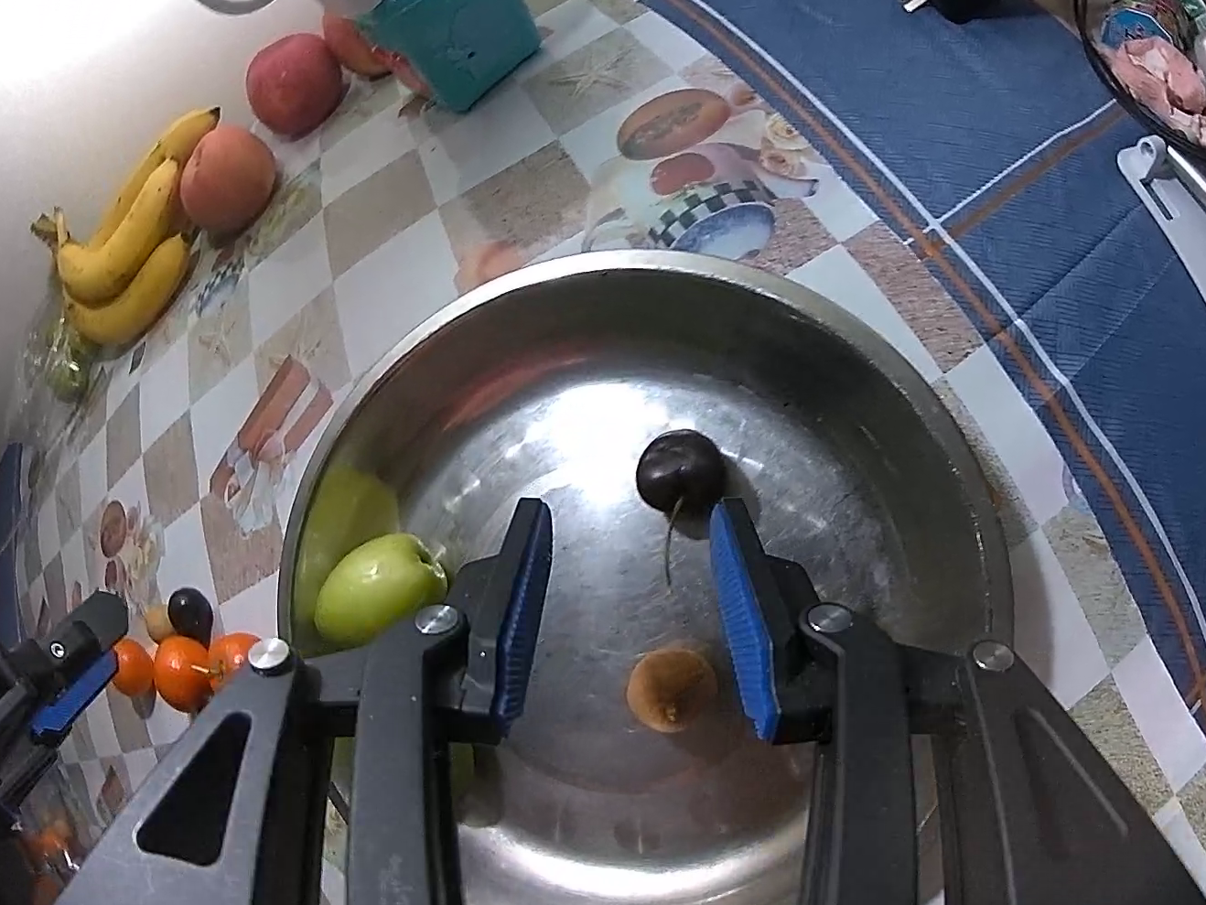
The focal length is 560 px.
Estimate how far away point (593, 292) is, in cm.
18.1
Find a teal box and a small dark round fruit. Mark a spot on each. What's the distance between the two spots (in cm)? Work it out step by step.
Teal box: pixel (457, 16), depth ≈ 23.1 cm
Small dark round fruit: pixel (682, 467), depth ≈ 15.9 cm
Gap across the image ≈ 22.8 cm
Depth gap = 23.1 - 15.9 = 7.2 cm
Straight-line distance = sqrt(gap across the image^2 + depth gap^2) = sqrt(22.8^2 + 7.2^2) = 23.9 cm
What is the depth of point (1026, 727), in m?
0.050
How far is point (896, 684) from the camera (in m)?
0.061
